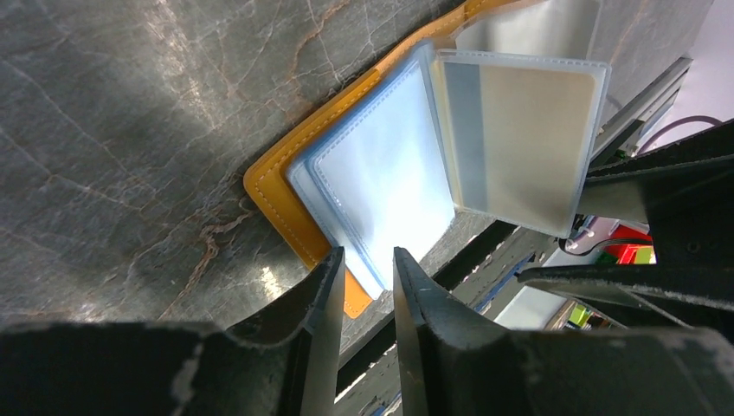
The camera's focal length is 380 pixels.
(1) Estimate the real-world distance between point x=670, y=163 and the light blue credit card located at x=380, y=183. Measure in inches. A rough figure will do. Spell it out.
Solution: Four inches.
(2) Say how far point x=396, y=26 is from the pale grey-beige card located at x=519, y=138. Measure in inches. A rough figure will do. Spell it out.
Solution: Two inches.
(3) Guess how far the light blue credit card located at x=380, y=183 is from the lens. Measure in inches. A rough figure will do. Spell it out.
Solution: Six inches.
(4) Does the pale grey-beige card located at x=519, y=138 sit beyond the 2 inches mark from the camera? Return a boolean.
Solution: True
(5) Find the depth of point x=141, y=170. Measure in inches. A rough figure will do. Spell it out.
Solution: Four inches.
